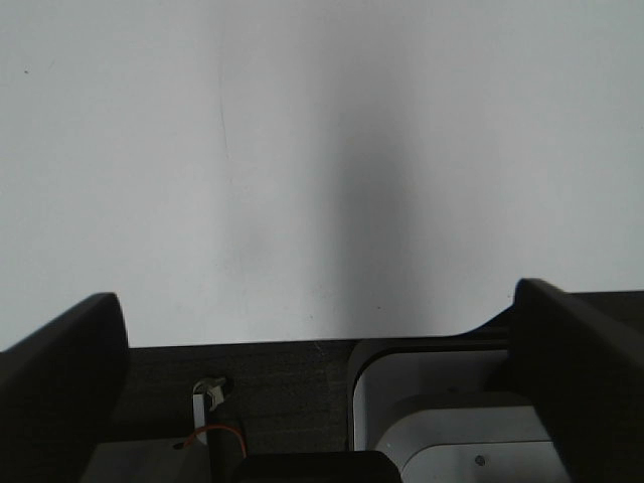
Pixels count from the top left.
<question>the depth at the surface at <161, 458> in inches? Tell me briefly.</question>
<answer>The depth is 47.0 in.</answer>
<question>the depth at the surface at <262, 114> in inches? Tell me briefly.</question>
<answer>The depth is 11.8 in.</answer>
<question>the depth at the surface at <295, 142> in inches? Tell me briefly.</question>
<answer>The depth is 11.9 in.</answer>
